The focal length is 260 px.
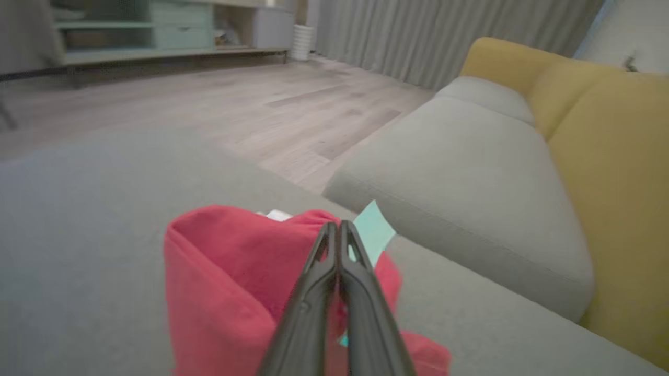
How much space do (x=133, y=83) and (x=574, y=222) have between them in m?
2.282

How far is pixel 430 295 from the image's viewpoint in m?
0.292

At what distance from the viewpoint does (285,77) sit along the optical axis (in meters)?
2.341

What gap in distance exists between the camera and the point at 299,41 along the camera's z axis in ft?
9.256

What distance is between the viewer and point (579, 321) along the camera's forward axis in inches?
19.05

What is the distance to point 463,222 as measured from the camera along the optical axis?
49.3cm

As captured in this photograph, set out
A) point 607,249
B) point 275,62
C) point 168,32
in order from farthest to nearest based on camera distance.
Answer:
point 275,62 → point 168,32 → point 607,249

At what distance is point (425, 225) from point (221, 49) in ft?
7.581

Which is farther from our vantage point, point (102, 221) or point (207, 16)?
point (207, 16)

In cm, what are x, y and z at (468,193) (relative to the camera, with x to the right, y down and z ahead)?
(28.0, -3.3, 53.8)

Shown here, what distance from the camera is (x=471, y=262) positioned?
493 mm

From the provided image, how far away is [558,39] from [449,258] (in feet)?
10.505

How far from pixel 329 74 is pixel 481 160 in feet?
8.102

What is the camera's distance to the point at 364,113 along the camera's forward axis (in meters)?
1.936

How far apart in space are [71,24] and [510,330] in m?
2.279

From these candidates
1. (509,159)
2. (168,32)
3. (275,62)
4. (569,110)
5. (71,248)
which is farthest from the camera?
(275,62)

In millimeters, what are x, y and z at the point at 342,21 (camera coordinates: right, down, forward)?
(97, -2385, 3213)

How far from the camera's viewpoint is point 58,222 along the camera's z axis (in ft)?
0.911

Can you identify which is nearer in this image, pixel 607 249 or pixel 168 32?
pixel 607 249

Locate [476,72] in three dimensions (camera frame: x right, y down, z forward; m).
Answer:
(1.284, -1.241, 2.292)

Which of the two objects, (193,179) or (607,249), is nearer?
(193,179)

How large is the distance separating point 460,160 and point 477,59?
2.236 m

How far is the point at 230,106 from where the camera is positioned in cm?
158.7
